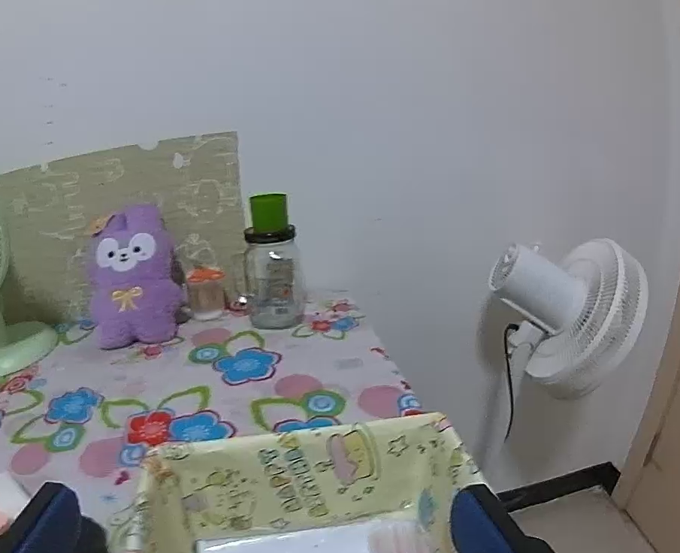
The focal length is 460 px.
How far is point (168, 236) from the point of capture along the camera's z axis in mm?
670

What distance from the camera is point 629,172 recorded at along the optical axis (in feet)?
2.851

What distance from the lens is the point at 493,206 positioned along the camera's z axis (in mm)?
829

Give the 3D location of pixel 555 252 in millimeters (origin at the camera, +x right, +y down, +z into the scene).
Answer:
(447, -64, 889)

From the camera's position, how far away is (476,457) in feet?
3.333

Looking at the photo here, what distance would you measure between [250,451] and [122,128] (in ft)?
1.938

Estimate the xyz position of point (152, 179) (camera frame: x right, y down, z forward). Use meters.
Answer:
(-0.291, -0.164, 0.687)

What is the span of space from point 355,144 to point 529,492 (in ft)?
3.462

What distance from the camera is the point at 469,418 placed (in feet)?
3.172

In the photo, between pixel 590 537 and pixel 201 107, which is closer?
pixel 201 107

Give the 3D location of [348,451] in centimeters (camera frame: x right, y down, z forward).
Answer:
(0.7, 11.0, 28.1)

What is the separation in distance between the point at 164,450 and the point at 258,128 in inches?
22.23

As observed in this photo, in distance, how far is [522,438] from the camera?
41.66 inches

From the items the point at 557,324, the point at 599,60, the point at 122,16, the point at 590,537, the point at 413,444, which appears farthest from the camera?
the point at 590,537

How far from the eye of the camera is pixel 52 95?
60.1cm

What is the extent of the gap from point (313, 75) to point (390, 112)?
13.8cm

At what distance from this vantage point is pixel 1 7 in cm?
52.3

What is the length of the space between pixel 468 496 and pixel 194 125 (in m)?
0.695

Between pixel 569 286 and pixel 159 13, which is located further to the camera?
pixel 569 286

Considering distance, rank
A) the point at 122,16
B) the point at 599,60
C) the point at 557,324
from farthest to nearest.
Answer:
the point at 599,60
the point at 557,324
the point at 122,16

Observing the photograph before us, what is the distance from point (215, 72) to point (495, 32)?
494 mm

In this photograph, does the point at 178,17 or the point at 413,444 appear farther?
the point at 178,17

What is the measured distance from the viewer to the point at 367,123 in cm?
73.7
